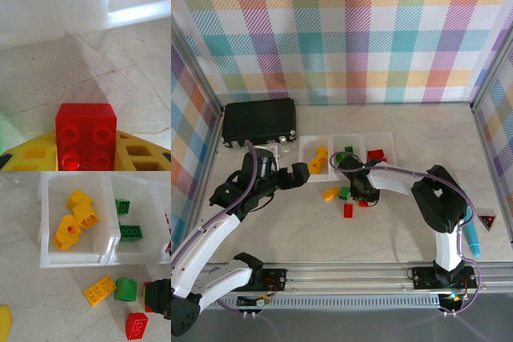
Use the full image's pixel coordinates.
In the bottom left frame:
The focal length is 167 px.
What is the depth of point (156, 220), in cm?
34.9
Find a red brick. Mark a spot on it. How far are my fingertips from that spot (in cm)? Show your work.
Where the fingertips would meet: at (94, 313), depth: about 9.3 cm
Red brick: at (137, 326), depth: about 31.1 cm
Forward = object depth - fingertip depth = 31.1 - 9.3 = 21.8 cm
Right of the fingertips: about 8.3 cm
Down from the fingertips: about 10.7 cm
Distance = sqrt(forward^2 + right^2 + down^2) = sqrt(21.8^2 + 8.3^2 + 10.7^2) = 25.7 cm
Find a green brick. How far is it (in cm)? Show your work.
Location: (125, 289)
Edge pixels: (116, 288), (136, 290)
Apparent span = sqrt((136 - 116)^2 + (290 - 288)^2) = 20 px
Real span: about 3.9 cm
Depth = focal length * real span / apparent span = 167 * 3.9 / 20 = 32.6 cm
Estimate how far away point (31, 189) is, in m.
0.339
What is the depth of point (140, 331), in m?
0.317
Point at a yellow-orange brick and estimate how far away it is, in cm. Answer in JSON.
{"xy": [100, 290], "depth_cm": 31.8}
